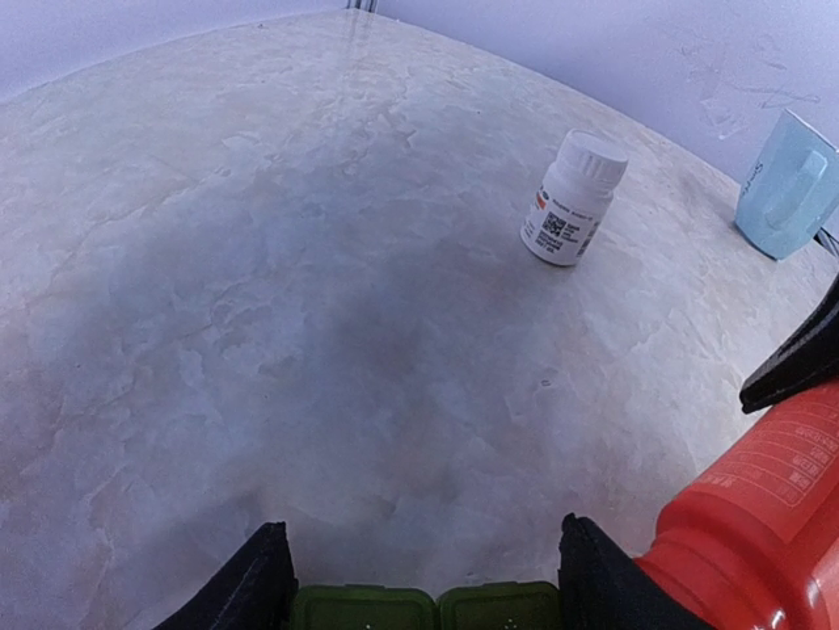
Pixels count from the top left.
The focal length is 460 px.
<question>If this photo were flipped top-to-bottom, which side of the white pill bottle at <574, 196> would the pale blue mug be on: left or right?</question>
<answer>Right</answer>
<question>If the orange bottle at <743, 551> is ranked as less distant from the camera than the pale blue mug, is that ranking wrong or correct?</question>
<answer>Correct</answer>
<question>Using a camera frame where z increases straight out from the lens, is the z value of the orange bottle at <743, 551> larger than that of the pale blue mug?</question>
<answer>No</answer>
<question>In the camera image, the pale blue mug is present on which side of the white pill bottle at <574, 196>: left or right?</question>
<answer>Right</answer>
